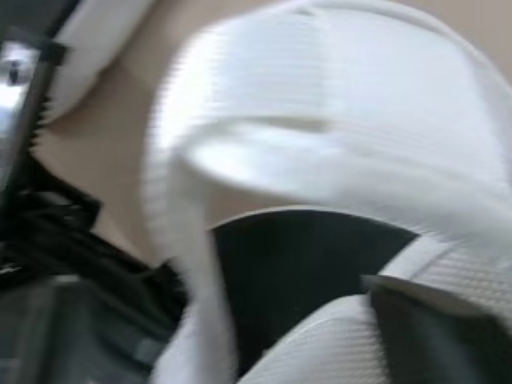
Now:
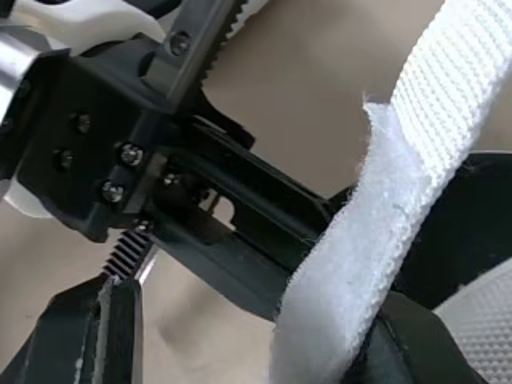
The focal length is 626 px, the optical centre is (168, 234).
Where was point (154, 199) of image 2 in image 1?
out of view
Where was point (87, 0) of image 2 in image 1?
out of view
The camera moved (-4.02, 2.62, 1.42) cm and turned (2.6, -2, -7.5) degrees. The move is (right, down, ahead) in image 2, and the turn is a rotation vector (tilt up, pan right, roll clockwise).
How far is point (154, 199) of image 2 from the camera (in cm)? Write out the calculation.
Same point in image 1: out of view, so can't triangulate
Estimated depth ≈ 15.3 cm
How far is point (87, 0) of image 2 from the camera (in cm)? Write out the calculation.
Same point in image 1: out of view, so can't triangulate
Estimated depth ≈ 16.3 cm
